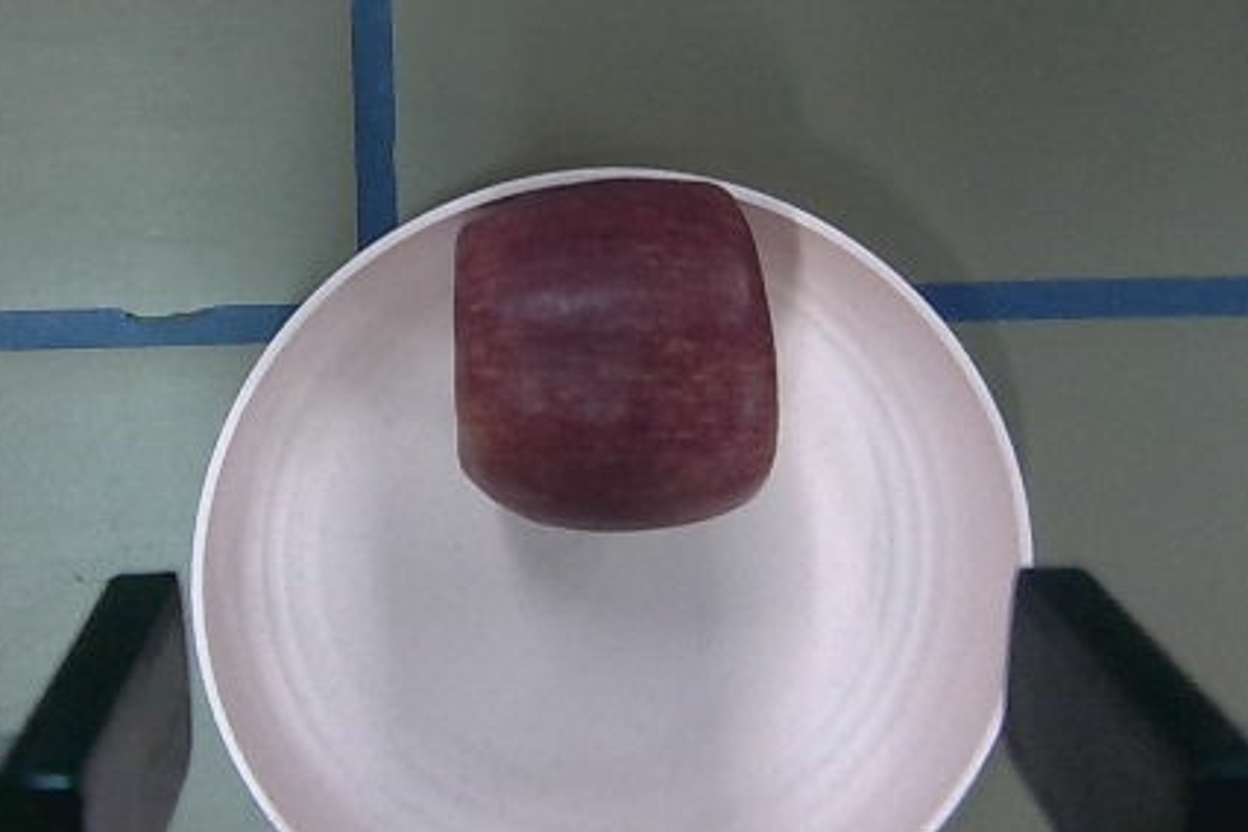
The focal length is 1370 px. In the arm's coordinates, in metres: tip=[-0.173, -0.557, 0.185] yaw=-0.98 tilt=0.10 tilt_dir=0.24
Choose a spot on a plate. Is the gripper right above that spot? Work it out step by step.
Plate: at (578, 757)
Going straight down, the gripper lands at: (551, 415)
Offset right in the picture ≈ 0.009 m
Offset up in the picture ≈ -0.107 m
Picture right, in the arm's axes = (cos(yaw), sin(yaw)) = (cos(-0.98), sin(-0.98)) = (0.557, -0.830)
Picture up, in the arm's axes = (-sin(yaw), cos(yaw)) = (0.830, 0.557)
Move = offset right × picture right + offset up × picture up = 0.009 × (0.557, -0.830) + (-0.107) × (0.830, 0.557) = (-0.084, -0.067) m
Goal = tip + move = (-0.173, -0.557) + (-0.084, -0.067) = (-0.257, -0.624) m
Distance to move = √((-0.084)² + (-0.067)²) = 0.107 m
Lined up (within 0.02 m)? 0.107 ≥ 0.02, so no
